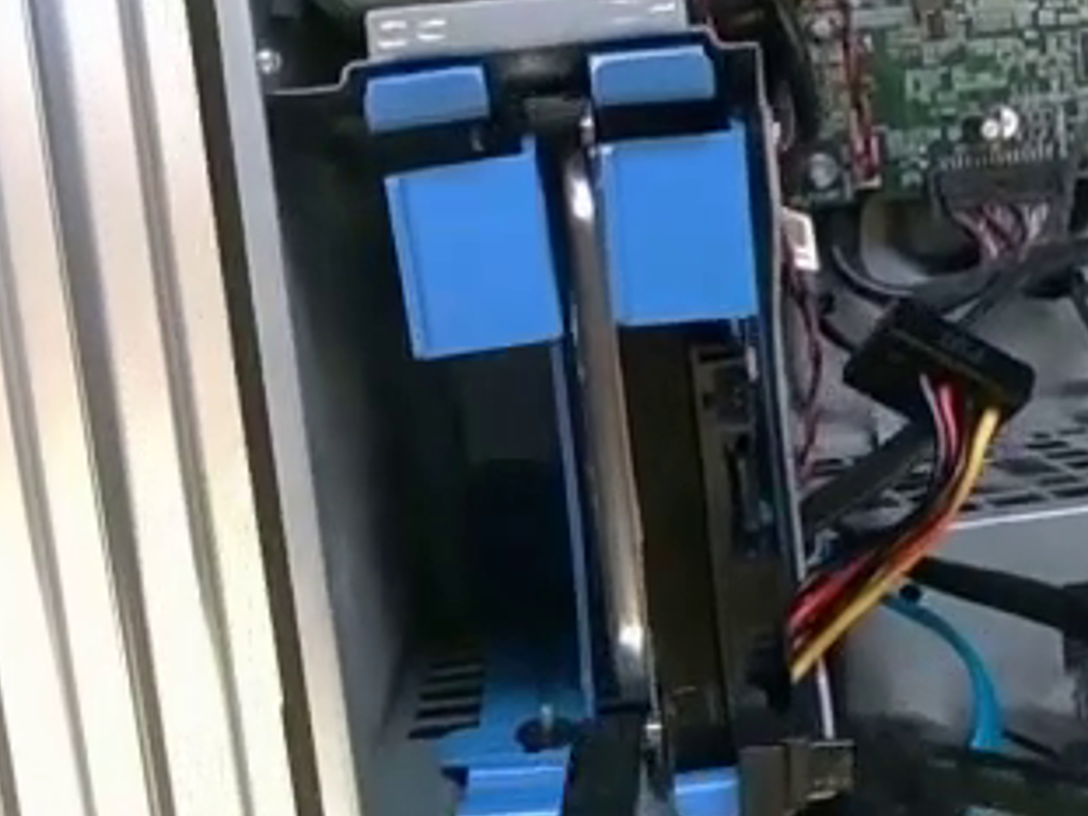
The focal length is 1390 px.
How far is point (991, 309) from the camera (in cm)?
34.2
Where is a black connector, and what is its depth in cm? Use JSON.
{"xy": [914, 344], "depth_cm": 19.4}
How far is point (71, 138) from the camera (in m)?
0.338
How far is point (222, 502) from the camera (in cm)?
34.9
